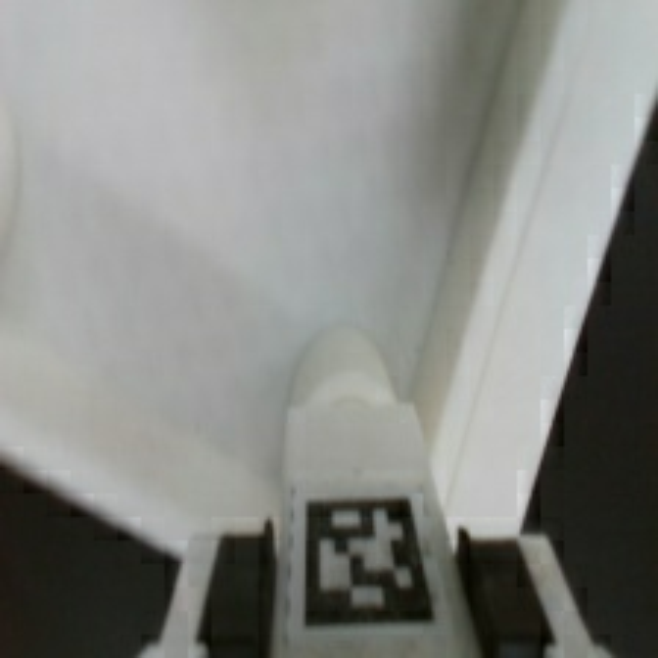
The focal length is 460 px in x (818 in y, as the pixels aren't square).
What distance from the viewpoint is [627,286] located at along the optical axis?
0.493 feet

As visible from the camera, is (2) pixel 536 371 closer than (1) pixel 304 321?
Yes

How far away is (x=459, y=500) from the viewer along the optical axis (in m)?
0.12

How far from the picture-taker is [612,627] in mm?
170

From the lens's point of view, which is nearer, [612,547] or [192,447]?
[192,447]

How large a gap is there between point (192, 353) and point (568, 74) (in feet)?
0.36

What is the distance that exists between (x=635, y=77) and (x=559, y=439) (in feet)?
0.23

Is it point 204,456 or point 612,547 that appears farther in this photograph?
point 612,547

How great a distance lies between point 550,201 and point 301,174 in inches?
2.63

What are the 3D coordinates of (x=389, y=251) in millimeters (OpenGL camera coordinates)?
(17, 12, -141)

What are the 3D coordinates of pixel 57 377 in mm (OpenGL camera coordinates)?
(-78, -9, -131)

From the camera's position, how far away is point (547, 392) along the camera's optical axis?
0.401ft

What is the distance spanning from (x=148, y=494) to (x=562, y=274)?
0.11 m

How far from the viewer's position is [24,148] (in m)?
0.13

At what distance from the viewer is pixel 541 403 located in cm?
12.2

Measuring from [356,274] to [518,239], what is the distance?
4.7 cm

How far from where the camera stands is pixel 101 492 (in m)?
0.12

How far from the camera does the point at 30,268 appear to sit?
133mm

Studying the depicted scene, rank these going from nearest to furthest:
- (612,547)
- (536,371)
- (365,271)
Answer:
(536,371)
(365,271)
(612,547)

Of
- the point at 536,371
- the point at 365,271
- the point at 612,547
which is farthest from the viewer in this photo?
the point at 612,547

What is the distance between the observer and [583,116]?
113 millimetres

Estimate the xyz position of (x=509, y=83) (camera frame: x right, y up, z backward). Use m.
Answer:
(0.049, 0.038, -0.129)

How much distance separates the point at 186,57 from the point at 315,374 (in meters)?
0.06
